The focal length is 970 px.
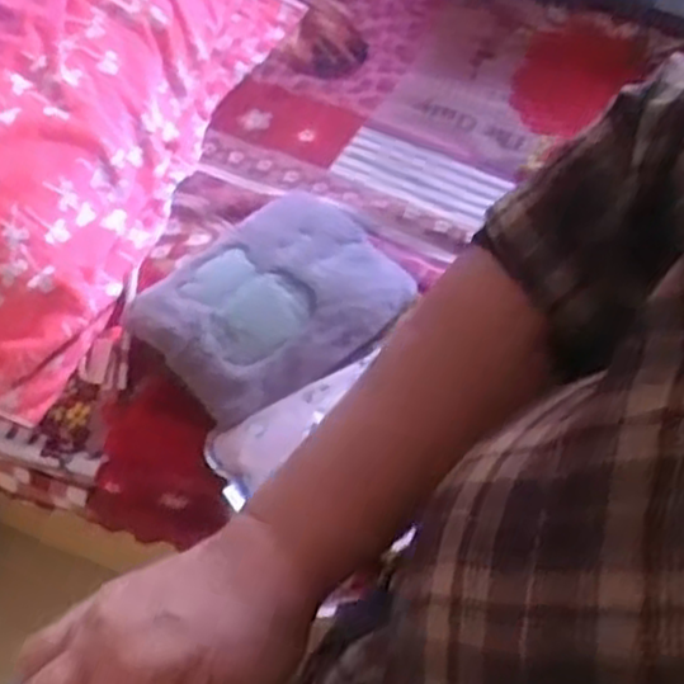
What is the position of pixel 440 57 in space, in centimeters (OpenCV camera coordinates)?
(10.8, -33.2, 129.3)

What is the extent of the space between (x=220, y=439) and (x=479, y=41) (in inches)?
25.23

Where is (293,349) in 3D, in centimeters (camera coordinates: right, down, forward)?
(-5.0, 1.0, 97.3)

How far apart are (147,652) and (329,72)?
41.19 inches

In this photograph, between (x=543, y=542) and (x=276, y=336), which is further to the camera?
(x=276, y=336)

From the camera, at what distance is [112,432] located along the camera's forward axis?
95.7 cm

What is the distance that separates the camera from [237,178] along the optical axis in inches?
45.04

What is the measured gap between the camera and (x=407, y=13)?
4.265 ft

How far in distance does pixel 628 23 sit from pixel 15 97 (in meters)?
0.735

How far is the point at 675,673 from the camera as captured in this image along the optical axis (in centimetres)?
20.8

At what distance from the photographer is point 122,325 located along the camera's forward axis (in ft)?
3.197

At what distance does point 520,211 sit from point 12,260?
66.7 centimetres

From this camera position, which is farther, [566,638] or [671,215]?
[671,215]

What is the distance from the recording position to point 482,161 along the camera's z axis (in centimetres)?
120.5

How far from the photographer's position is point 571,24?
1310mm

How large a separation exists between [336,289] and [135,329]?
20.3 cm

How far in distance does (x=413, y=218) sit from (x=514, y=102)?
22.3cm

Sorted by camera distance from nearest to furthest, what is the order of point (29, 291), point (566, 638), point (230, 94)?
point (566, 638) < point (29, 291) < point (230, 94)

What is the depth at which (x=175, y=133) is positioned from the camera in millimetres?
1115

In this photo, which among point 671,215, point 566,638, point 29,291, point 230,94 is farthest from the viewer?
point 230,94

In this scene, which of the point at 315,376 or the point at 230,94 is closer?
the point at 315,376

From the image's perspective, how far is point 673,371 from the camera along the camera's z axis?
24.8cm

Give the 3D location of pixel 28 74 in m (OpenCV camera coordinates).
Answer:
(-0.321, -0.268, 1.006)
